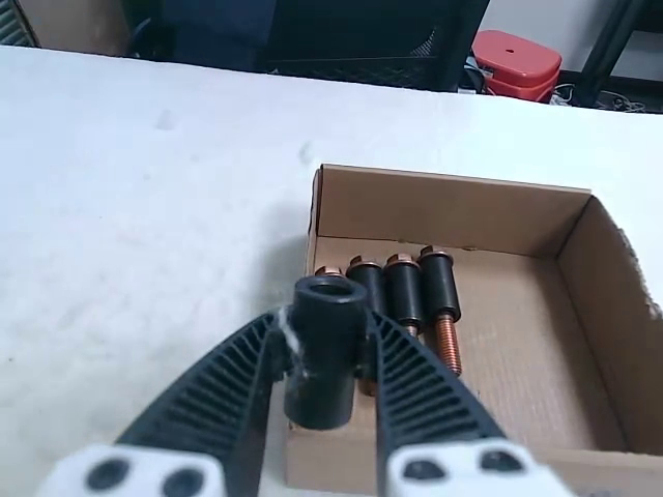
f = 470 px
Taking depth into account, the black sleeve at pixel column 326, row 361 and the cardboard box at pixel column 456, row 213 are 15.9 centimetres apart.
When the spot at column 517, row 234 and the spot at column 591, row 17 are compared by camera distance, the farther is the spot at column 591, row 17.
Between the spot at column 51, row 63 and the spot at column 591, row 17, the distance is 172.7 centimetres.
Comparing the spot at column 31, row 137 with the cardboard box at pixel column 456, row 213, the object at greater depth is the spot at column 31, row 137.
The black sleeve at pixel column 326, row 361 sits 12.6 centimetres from the camera.
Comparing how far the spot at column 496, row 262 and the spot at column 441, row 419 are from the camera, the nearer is the spot at column 441, row 419.
